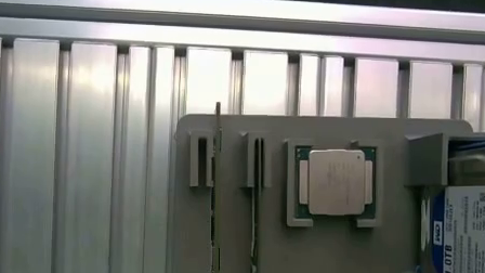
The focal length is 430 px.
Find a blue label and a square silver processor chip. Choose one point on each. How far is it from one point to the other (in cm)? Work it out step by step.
Blue label: pixel (437, 223), depth ≈ 27.0 cm
Square silver processor chip: pixel (336, 169), depth ≈ 28.0 cm
Offset across the image ≈ 7.2 cm
Depth offset = 28.0 - 27.0 = 1.0 cm
Straight-line distance = √(offset across the image² + depth offset²) = √(7.2² + 1.0²) = 7.3 cm
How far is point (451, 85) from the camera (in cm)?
30.7
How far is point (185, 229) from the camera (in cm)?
29.2
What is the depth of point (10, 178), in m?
0.29
